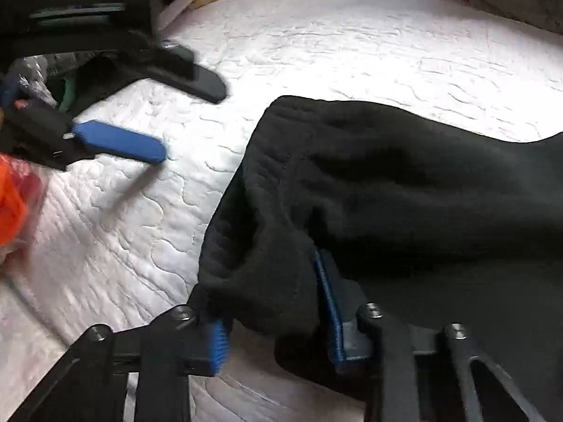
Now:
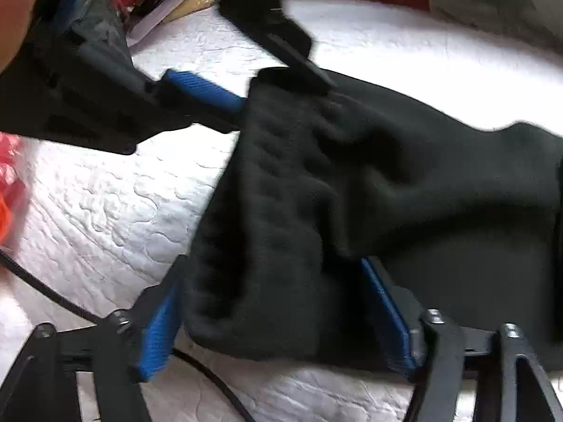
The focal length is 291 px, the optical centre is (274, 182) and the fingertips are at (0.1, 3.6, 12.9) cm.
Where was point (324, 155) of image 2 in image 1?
[327, 167]
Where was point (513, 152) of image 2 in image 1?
[552, 169]
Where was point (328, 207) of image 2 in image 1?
[326, 221]
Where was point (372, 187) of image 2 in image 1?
[376, 203]
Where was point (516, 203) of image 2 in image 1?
[549, 228]
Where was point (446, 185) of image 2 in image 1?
[462, 204]
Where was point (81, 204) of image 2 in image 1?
[92, 200]
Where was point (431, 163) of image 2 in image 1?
[445, 181]
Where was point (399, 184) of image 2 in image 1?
[407, 200]
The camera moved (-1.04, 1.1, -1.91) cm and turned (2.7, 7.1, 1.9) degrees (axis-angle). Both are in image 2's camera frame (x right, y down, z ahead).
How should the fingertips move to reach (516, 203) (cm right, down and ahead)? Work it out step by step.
Same point in image 1: (549, 228)
Lens distortion: too large to triangulate
Estimated depth ≈ 11.0 cm
Right of the camera ≈ 12.5 cm
Down from the camera ≈ 1.1 cm
From the fingertips = (right, down, depth) − fingertips = (12.5, 1.1, 11.0) − (0.1, 3.6, 12.9) = (12.4, -2.5, -1.9) cm
Would the fingertips close on that exact spot? no
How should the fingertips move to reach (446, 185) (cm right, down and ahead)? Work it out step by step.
Same point in image 1: (462, 204)
Lens distortion: too large to triangulate
Estimated depth ≈ 11.7 cm
Right of the camera ≈ 8.0 cm
Down from the camera ≈ 0.1 cm
From the fingertips = (right, down, depth) − fingertips = (8.0, 0.1, 11.7) − (0.1, 3.6, 12.9) = (7.9, -3.5, -1.2) cm
Would the fingertips close on that exact spot? no
